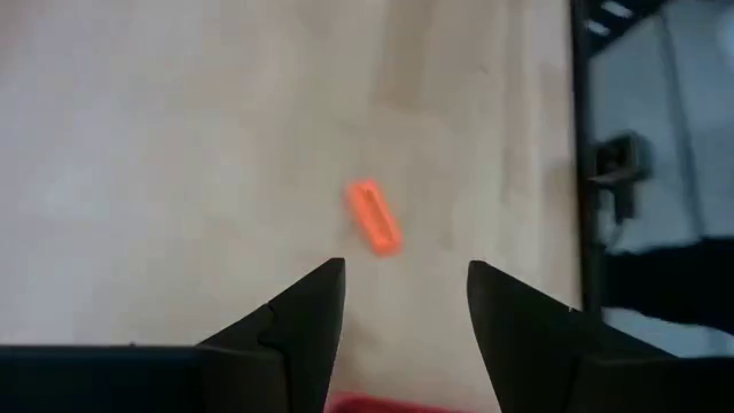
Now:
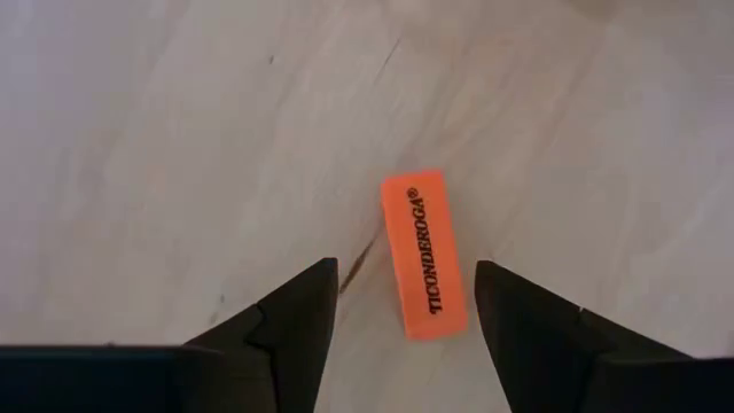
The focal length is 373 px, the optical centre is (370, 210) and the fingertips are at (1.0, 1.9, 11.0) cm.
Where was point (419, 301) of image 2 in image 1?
[377, 238]
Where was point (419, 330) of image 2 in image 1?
[379, 254]
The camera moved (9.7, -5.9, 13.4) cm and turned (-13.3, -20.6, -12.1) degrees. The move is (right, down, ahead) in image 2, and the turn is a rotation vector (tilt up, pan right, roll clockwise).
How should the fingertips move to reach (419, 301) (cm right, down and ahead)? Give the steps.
In image 1: (377, 238)
Lens distortion: small
Without the rotation = (377, 238) rotated by (13.3, 20.6, 12.1) degrees = (521, 166)
Parallax in y = 166 - 301 = -135 px
Pixels from centre = 166 - 210 = -44 px
Depth = (focal length * move down - pixels from centre * move ahead) / parallax = (373 * (-5.9) - (-44) * 13.4) / (-135) = (-2200.7 - (-589.6)) / (-135) = -1611.1 / (-135) = 11.9 cm
Right of the camera = (x - centre x) * depth / focal length = (419 - 370) * 11.9 / 373 = 1.6 cm
Down from the camera = (y - centre y) * depth / focal length = (301 - 210) * 11.9 / 373 = 2.9 cm
Offset = (right, down, depth) - fingertips = (1.6, 2.9, 11.9) - (1.0, 1.9, 11.0) = (0.6, 1.0, 0.9) cm
If I closed now, would that point be between the fingertips? maybe
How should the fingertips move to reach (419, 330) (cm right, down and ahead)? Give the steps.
In image 1: (379, 254)
Lens distortion: small
Without the rotation = (379, 254) rotated by (13.3, 20.6, 12.1) degrees = (519, 183)
Parallax in y = 183 - 330 = -147 px
Pixels from centre = 183 - 210 = -27 px
Depth = (focal length * move down - pixels from centre * move ahead) / parallax = (373 * (-5.9) - (-27) * 13.4) / (-147) = (-2200.7 - (-361.8)) / (-147) = -1838.9 / (-147) = 12.5 cm
Right of the camera = (x - centre x) * depth / focal length = (419 - 370) * 12.5 / 373 = 1.6 cm
Down from the camera = (y - centre y) * depth / focal length = (330 - 210) * 12.5 / 373 = 4.0 cm
Offset = (right, down, depth) - fingertips = (1.6, 4.0, 12.5) - (1.0, 1.9, 11.0) = (0.6, 2.1, 1.5) cm
If I closed now, would that point be between the fingertips? no
